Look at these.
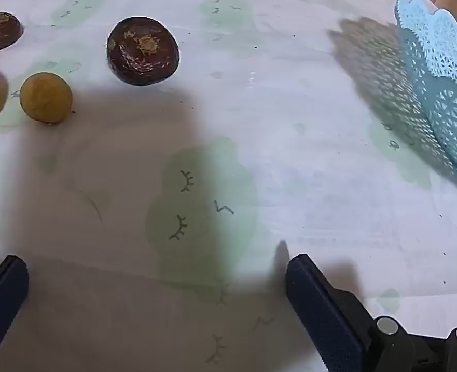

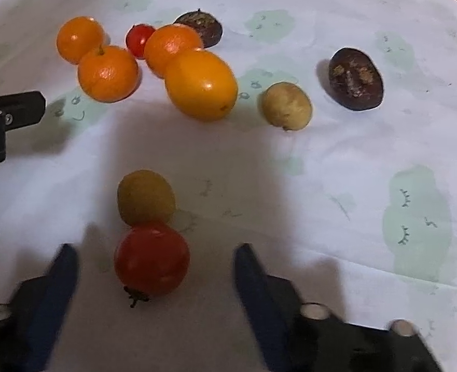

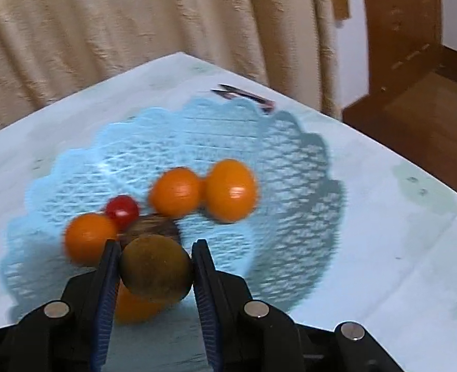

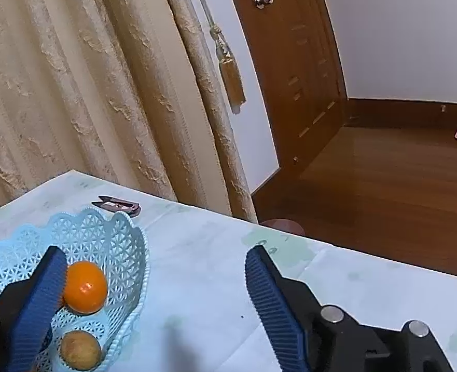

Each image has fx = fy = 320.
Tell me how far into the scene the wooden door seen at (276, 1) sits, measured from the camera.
1.463 meters

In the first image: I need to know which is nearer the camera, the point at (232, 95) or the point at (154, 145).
the point at (154, 145)

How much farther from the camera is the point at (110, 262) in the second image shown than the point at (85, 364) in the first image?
0.040 meters

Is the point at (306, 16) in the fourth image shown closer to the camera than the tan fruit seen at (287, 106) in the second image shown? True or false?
false

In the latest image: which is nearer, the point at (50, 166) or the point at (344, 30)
the point at (50, 166)

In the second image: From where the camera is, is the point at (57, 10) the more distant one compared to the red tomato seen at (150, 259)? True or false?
true

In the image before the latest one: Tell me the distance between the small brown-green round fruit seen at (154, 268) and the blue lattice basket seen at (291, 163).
0.132 meters

